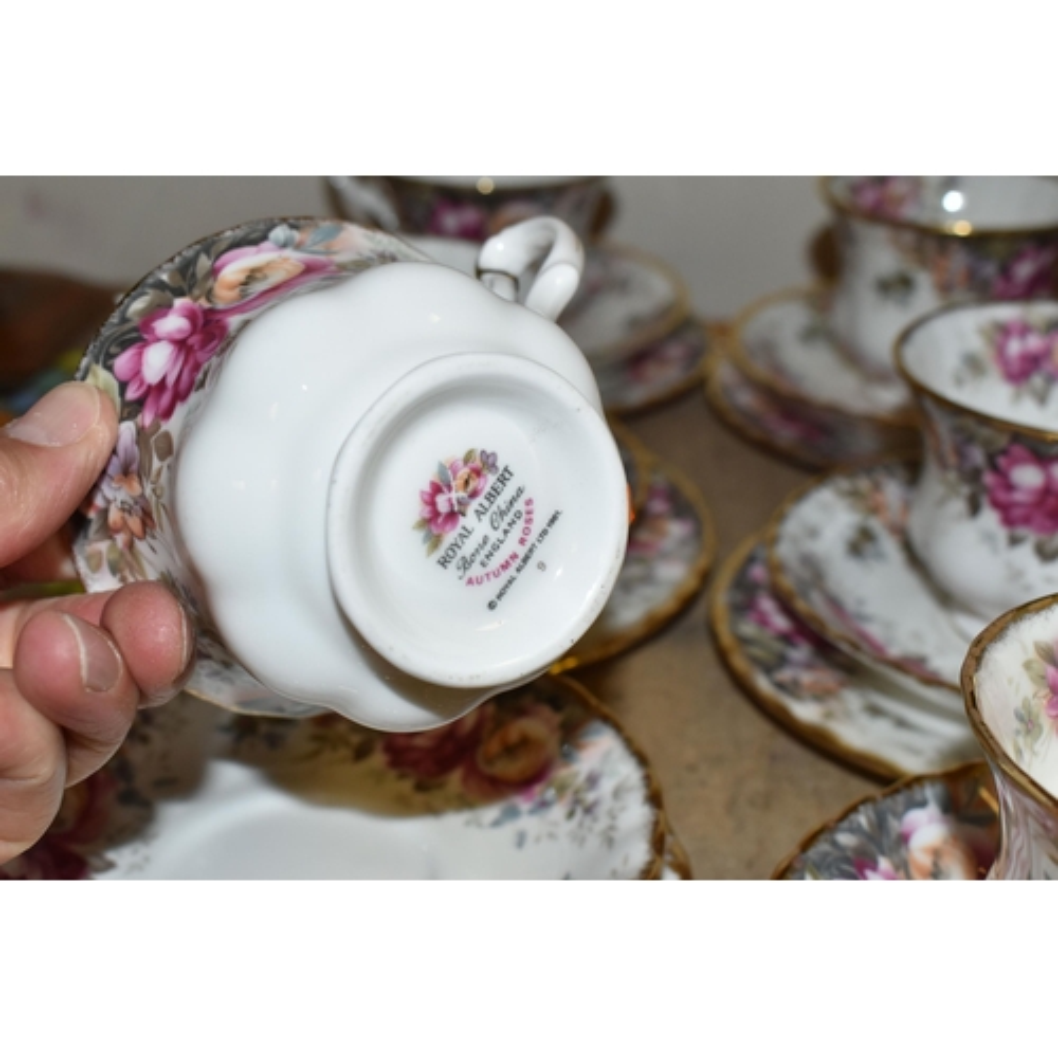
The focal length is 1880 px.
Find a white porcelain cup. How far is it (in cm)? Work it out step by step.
Pixel: (360, 468)
Edges: (89, 350), (614, 578)
Apparent size = sqrt((614 - 89)^2 + (578 - 350)^2) = 572 px
True size: about 8.8 cm
Depth = focal length * true size / apparent size = 1880 * 8.8 / 572 = 28.9 cm
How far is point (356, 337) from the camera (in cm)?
28.4
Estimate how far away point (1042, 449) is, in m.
0.359
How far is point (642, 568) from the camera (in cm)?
40.9
